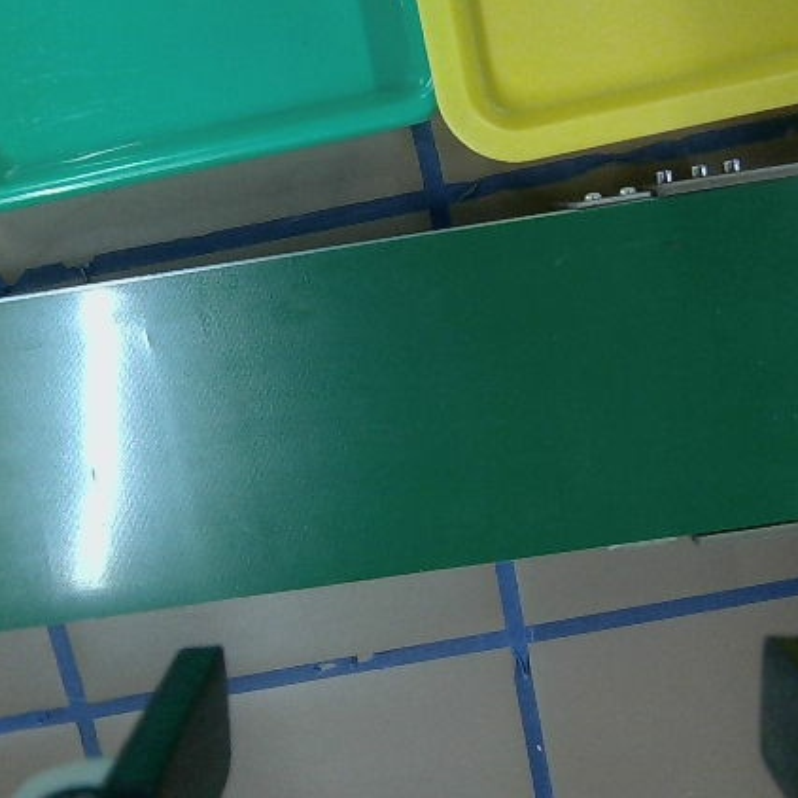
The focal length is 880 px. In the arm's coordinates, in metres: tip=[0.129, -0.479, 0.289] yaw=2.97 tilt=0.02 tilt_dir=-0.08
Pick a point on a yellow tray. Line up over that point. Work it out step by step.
Yellow tray: pixel (594, 17)
Spot straight below the gripper: (461, 418)
Gap right in the picture ≈ 0.067 m
Gap up in the picture ≈ 0.181 m
Picture right, in the arm's axes = (cos(yaw), sin(yaw)) = (cos(2.97), sin(2.97)) = (-0.985, 0.171)
Picture up, in the arm's axes = (-sin(yaw), cos(yaw)) = (-0.171, -0.985)
Move = gap right * picture right + gap up * picture up = 0.067 * (-0.985, 0.171) + 0.181 * (-0.171, -0.985) = (-0.097, -0.167) m
Target = tip + move = (0.129, -0.479) + (-0.097, -0.167) = (0.032, -0.646) m
Distance to move = sqrt((-0.097)^2 + (-0.167)^2) = 0.193 m
Lined up to begin with (within 0.02 m)? 0.193 >= 0.02, so no
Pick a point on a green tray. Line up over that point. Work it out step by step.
Green tray: pixel (93, 40)
Spot straight below the gripper: (461, 418)
Gap right in the picture ≈ -0.174 m
Gap up in the picture ≈ 0.177 m
Picture right, in the arm's axes = (cos(yaw), sin(yaw)) = (cos(2.97), sin(2.97)) = (-0.985, 0.171)
Picture up, in the arm's axes = (-sin(yaw), cos(yaw)) = (-0.171, -0.985)
Move = gap right * picture right + gap up * picture up = -0.174 * (-0.985, 0.171) + 0.177 * (-0.171, -0.985) = (0.141, -0.204) m
Target = tip + move = (0.129, -0.479) + (0.141, -0.204) = (0.270, -0.683) m
Distance to move = sqrt(0.141^2 + (-0.204)^2) = 0.248 m
Lined up to begin with (within 0.02 m)? 0.248 >= 0.02, so no
